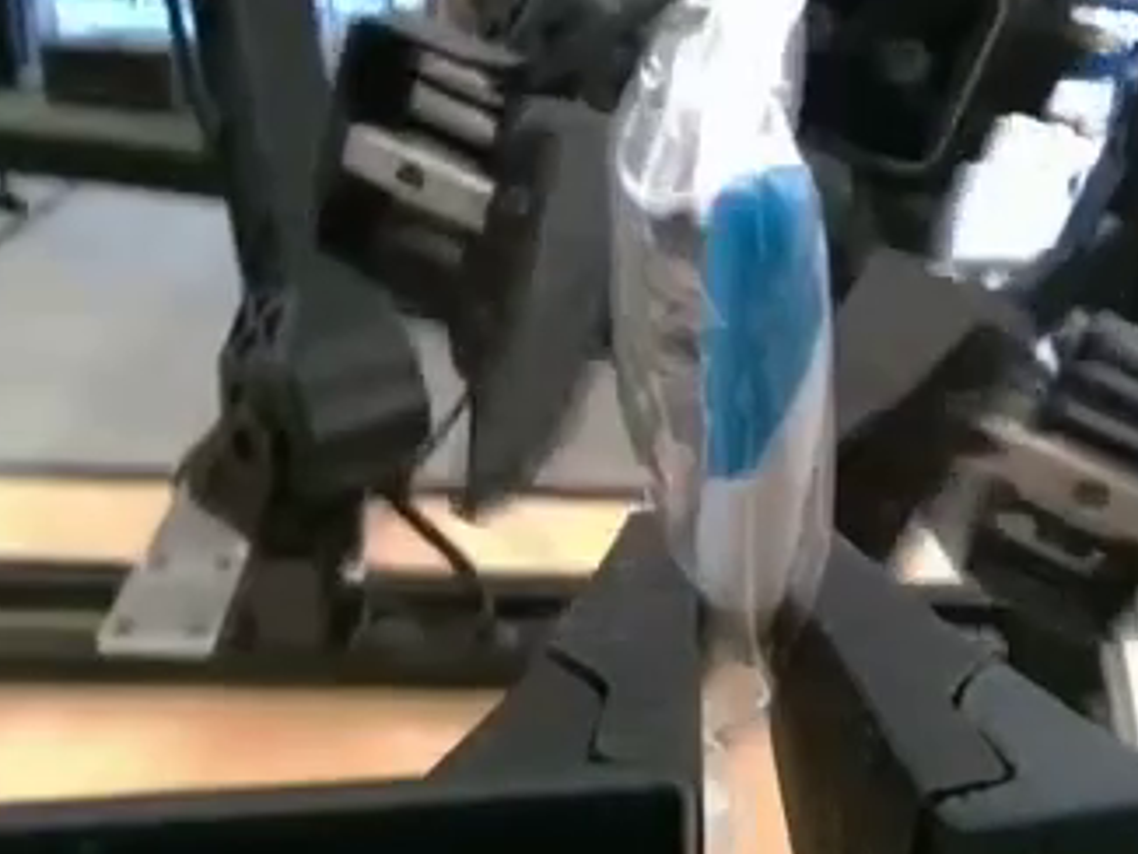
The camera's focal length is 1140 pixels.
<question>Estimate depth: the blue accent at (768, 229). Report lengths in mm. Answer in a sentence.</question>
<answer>Relative to the camera, the blue accent at (768, 229) sits at a depth of 77 mm.</answer>
